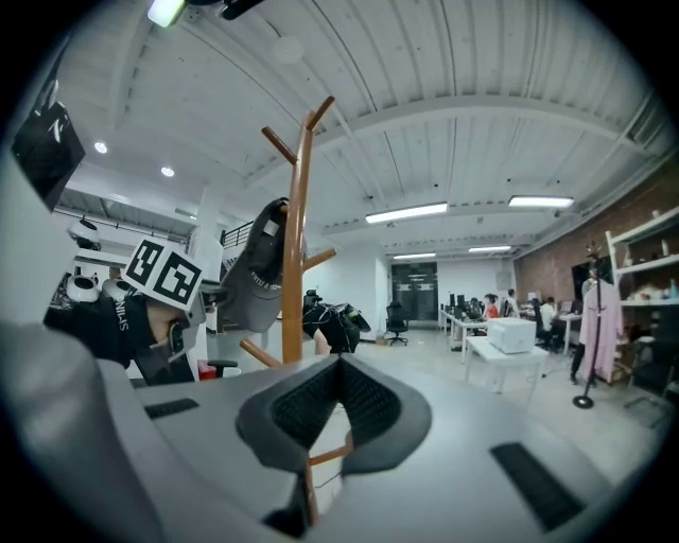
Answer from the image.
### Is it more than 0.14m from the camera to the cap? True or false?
True.

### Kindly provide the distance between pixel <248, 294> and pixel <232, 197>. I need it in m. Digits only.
2.43

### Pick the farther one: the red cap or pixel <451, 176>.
Not in this picture.

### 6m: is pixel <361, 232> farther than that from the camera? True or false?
False.

